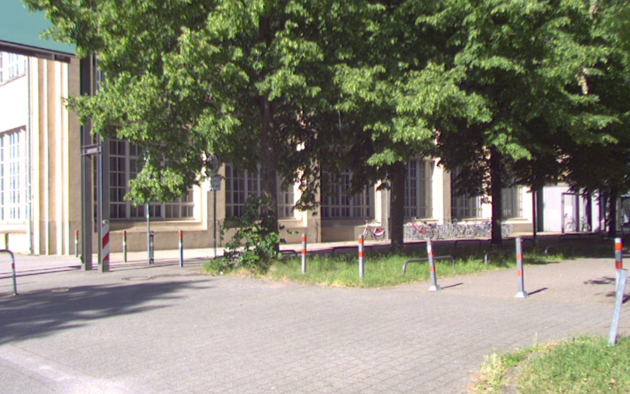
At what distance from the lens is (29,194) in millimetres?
21085

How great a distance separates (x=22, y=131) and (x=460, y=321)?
20.4 m

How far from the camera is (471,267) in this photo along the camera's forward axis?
15.5 m

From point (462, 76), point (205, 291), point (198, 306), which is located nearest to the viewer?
point (198, 306)

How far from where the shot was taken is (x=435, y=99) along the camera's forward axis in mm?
12031

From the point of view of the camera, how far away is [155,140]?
38.5 feet

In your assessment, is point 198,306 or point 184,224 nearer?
point 198,306

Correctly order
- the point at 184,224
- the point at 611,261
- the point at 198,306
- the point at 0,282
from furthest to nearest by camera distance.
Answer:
the point at 184,224, the point at 611,261, the point at 0,282, the point at 198,306

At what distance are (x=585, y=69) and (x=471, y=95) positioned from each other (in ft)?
8.87

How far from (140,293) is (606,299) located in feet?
26.2

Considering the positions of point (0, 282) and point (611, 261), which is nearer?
point (0, 282)

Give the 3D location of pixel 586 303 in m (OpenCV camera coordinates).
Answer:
(3.92, 1.50, 9.25)

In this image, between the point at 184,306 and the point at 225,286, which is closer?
the point at 184,306

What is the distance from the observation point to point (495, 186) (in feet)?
74.0

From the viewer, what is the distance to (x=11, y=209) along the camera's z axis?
78.3ft

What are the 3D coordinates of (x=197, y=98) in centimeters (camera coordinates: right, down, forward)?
(-215, -175, 1136)

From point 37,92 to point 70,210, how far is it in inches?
162

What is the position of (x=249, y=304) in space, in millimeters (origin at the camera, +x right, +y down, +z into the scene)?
(-1088, 1715, 10188)

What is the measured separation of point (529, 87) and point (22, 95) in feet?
58.3

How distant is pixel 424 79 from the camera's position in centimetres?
1259

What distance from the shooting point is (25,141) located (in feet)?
70.5

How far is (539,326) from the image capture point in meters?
7.43

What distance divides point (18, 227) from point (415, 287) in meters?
17.7
